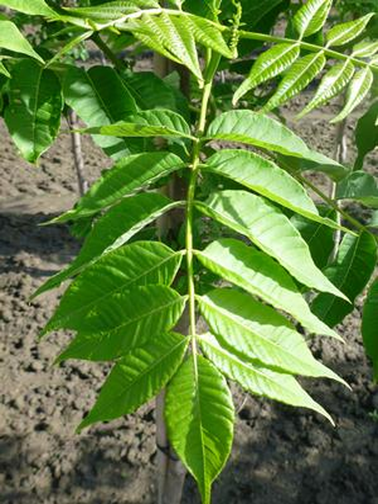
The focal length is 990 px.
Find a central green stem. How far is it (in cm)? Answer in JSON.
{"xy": [189, 206], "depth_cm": 62.5}
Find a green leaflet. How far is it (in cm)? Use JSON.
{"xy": [267, 234], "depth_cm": 58.7}
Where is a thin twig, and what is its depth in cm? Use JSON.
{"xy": [77, 151], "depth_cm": 189.0}
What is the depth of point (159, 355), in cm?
56.7
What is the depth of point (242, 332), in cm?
56.4
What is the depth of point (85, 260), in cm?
59.6
